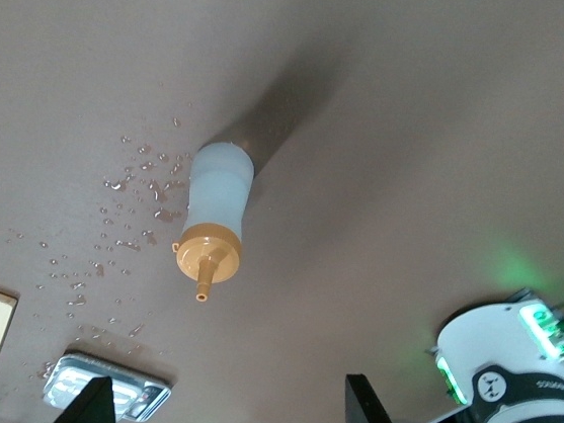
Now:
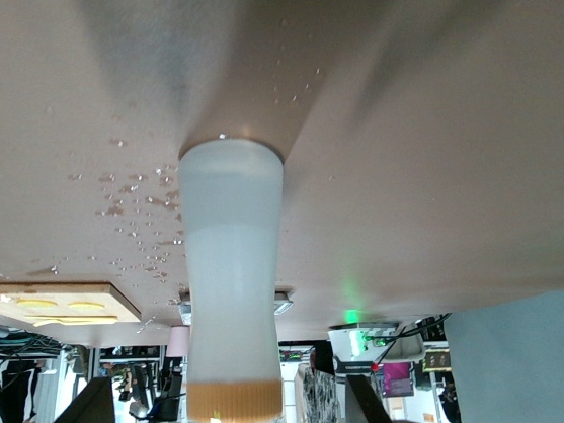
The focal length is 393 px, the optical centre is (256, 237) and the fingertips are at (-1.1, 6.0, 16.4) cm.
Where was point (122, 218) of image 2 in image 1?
[117, 195]
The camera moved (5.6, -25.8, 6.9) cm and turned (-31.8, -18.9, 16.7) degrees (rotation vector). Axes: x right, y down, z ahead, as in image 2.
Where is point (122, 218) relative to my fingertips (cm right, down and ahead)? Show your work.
In image 1: (117, 195)
Lens distortion: small
Without the rotation = (117, 195) rotated by (31.8, 18.9, -16.7) degrees = (197, -20)
Disparity in y = -20 - 218 = -238 px
Pixels from centre = -20 - 237 = -257 px
Depth = (focal length · move down - pixels from centre · move ahead) / disparity = (393 · (-25.8) - (-257) · 6.9) / (-238) = (-10139.4 - (-1773.3)) / (-238) = -8366.1 / (-238) = 35.2 cm
Right of the camera = (x - centre x) · depth / focal length = (122 - 256) · 35.2 / 393 = -12.0 cm
Down from the camera = (y - centre y) · depth / focal length = (218 - 237) · 35.2 / 393 = -1.7 cm
Offset = (right, down, depth) - fingertips = (-12.0, -1.7, 35.2) - (-1.1, 6.0, 16.4) = (-10.9, -7.7, 18.8) cm
Is that point where the fingertips would close? no
